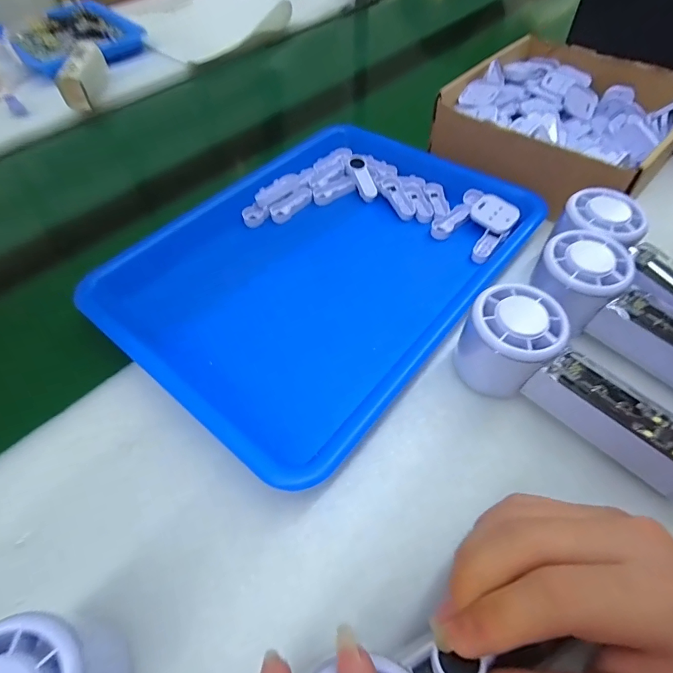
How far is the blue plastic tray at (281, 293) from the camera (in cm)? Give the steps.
Edge pixels: (524, 188), (256, 476)
True size ≈ 33.9 cm
Apparent size = √((524 - 256)² + (476 - 188)²) = 393 px
Focal length ≈ 410 px
Depth = focal length × true size / apparent size = 410 × 33.9 / 393 = 35.4 cm
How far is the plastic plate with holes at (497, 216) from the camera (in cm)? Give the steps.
Edge pixels: (474, 203), (514, 225)
True size ≈ 4.1 cm
Apparent size = √((514 - 474)² + (225 - 203)²) = 46 px
Depth = focal length × true size / apparent size = 410 × 4.1 / 46 = 36.5 cm
